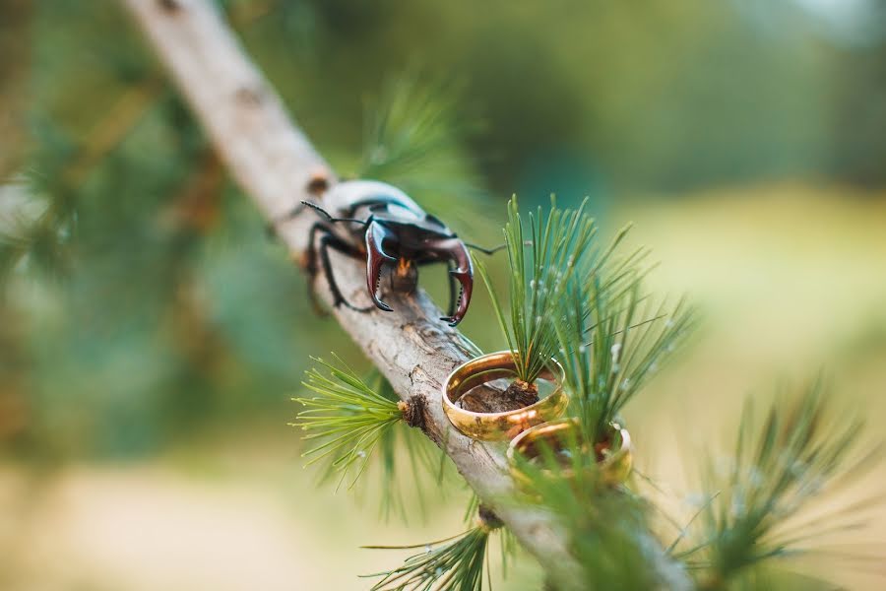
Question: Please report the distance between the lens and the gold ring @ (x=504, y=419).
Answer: 0.164 m.

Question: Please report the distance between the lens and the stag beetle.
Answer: 0.193 m.

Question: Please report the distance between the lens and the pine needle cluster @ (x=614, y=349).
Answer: 0.159 m.

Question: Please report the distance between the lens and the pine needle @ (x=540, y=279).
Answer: 0.170 m.

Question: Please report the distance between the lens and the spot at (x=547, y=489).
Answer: 0.147 m.

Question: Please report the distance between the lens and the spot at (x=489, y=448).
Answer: 0.167 m.

